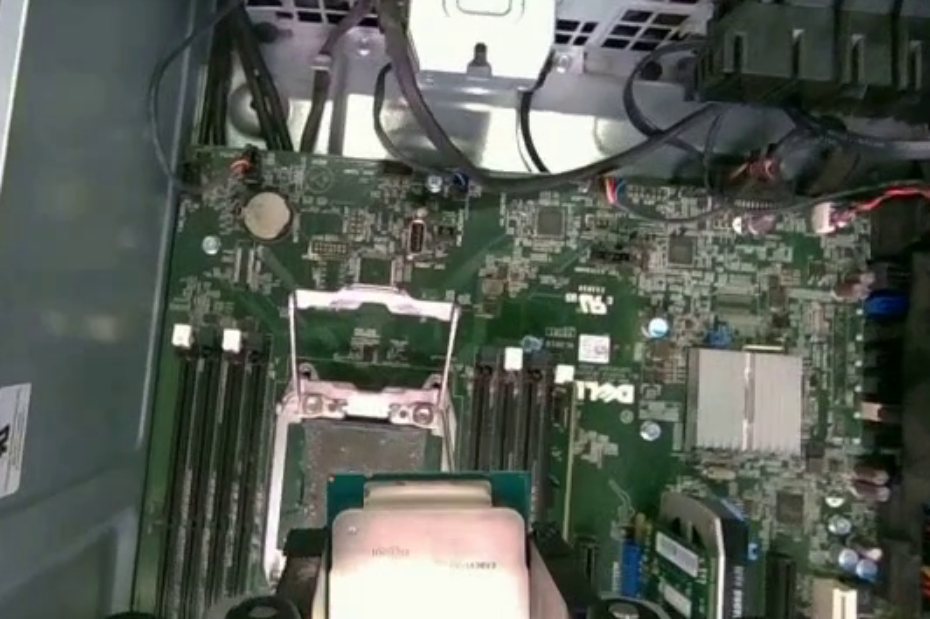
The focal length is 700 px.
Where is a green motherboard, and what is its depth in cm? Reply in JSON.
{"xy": [607, 352], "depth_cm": 29.8}
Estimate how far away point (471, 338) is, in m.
0.30
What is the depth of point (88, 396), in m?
0.23
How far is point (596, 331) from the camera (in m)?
0.30
